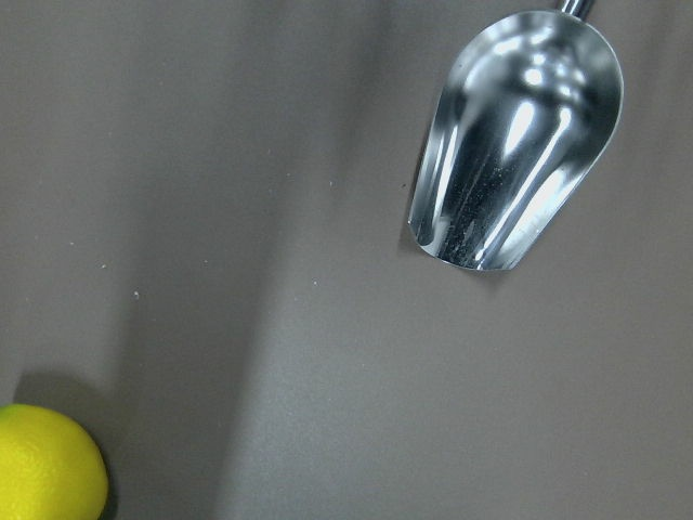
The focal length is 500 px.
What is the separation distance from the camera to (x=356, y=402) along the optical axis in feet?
1.07

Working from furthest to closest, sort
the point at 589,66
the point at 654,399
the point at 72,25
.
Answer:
the point at 654,399 → the point at 72,25 → the point at 589,66

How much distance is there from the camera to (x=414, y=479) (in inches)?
13.07

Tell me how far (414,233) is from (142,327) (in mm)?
184

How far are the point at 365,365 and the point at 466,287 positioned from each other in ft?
0.27

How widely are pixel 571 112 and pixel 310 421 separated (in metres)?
0.25

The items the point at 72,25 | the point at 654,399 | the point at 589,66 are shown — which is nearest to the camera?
the point at 589,66

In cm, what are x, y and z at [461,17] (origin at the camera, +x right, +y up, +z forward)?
(7.0, 14.8, 30.8)

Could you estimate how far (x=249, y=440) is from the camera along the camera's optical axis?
32.8 cm

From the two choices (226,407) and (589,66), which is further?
(226,407)

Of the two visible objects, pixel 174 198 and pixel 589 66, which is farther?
pixel 174 198

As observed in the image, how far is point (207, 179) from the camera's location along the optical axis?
1.032 ft

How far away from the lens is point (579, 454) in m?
0.33

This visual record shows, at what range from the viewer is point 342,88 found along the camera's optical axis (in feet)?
1.02

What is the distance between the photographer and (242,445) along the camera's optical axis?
328 mm

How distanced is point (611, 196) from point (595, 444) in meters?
0.16

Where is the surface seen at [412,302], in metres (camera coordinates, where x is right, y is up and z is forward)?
(0.041, -0.028, 0.322)

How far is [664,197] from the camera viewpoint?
12.47 inches

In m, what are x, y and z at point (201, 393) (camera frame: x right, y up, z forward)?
(-0.095, -0.088, 0.325)

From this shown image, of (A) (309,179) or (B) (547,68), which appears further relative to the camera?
(A) (309,179)

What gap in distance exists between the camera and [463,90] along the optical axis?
0.28 meters

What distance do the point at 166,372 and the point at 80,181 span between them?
0.13 m

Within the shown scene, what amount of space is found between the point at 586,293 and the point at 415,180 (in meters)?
0.13
